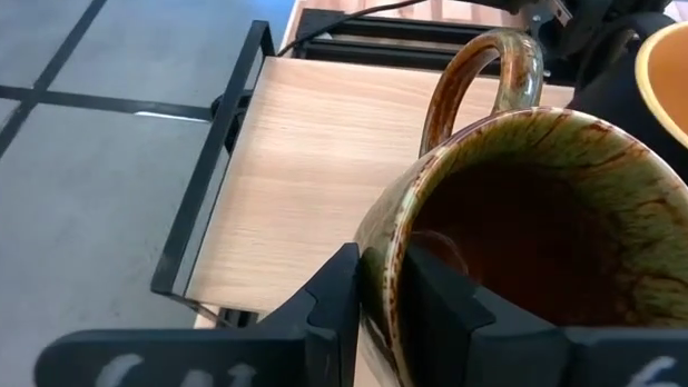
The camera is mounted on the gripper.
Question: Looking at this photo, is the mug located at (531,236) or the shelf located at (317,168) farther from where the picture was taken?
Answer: Comparing the shelf located at (317,168) and the mug located at (531,236), the more distant object is the shelf.

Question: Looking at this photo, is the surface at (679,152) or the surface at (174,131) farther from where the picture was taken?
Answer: Comparing the surface at (174,131) and the surface at (679,152), the more distant object is the surface at (174,131).

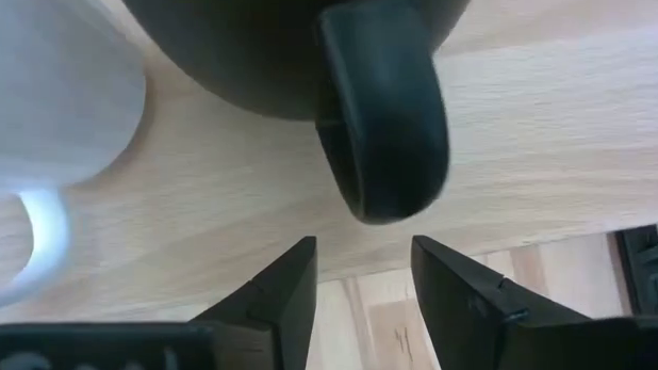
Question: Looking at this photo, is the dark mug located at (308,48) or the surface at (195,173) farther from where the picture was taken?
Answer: Comparing the surface at (195,173) and the dark mug located at (308,48), the more distant object is the surface at (195,173).

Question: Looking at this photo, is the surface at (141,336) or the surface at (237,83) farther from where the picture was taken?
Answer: Comparing the surface at (237,83) and the surface at (141,336), the more distant object is the surface at (237,83).

